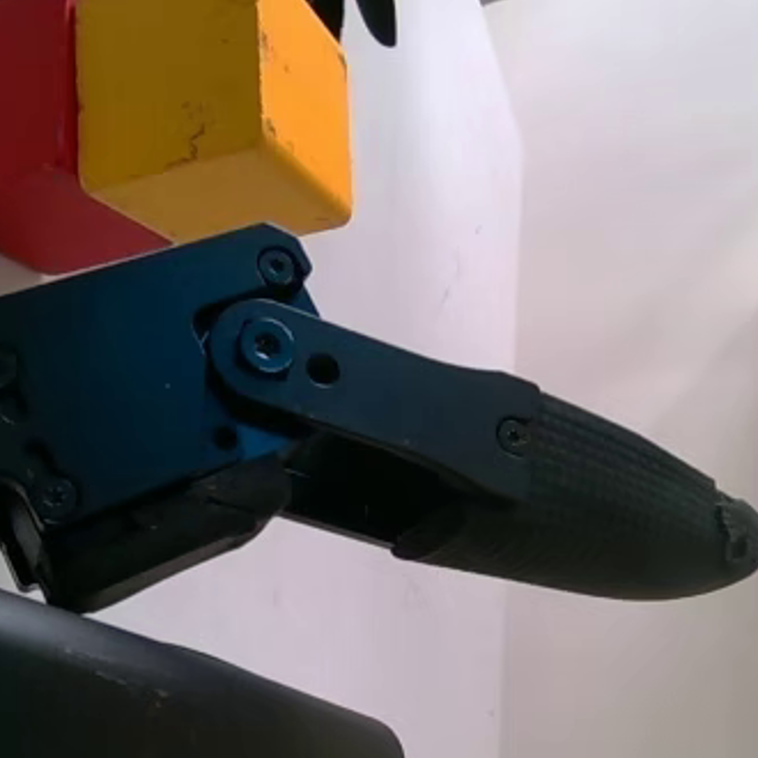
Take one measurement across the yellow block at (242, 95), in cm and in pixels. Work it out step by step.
Actual span: about 6.1 cm
Edges: (81, 100), (345, 93)
Span in pixels = sqrt((345 - 81)^2 + (100 - 93)^2) = 264 px
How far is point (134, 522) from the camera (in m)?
0.088
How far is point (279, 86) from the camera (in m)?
0.189
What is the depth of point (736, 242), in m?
0.794
